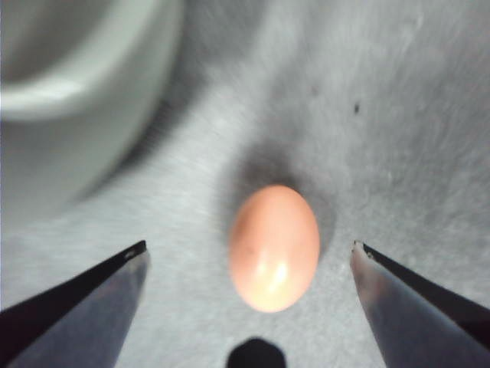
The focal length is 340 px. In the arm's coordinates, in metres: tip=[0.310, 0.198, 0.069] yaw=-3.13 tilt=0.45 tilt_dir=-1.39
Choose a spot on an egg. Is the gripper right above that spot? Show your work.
Egg: pixel (275, 247)
Where the gripper would land: (254, 243)
Offset right in the picture ≈ 0.010 m
Offset up in the picture ≈ -0.002 m
Picture right, in the arm's axes = (cos(yaw), sin(yaw)) = (cos(-3.13), sin(-3.13)) = (-1.000, -0.012)
Picture up, in the arm's axes = (-sin(yaw), cos(yaw)) = (0.012, -1.000)
Move = offset right × picture right + offset up × picture up = 0.010 × (-1.000, -0.012) + (-0.002) × (0.012, -1.000) = (-0.010, 0.002) m
Target = tip + move = (0.310, 0.198) + (-0.010, 0.002) = (0.300, 0.200) m
Distance to move = √((-0.010)² + 0.002²) = 0.010 m
Lined up (within 0.02 m)? 0.010 < 0.02, so yes
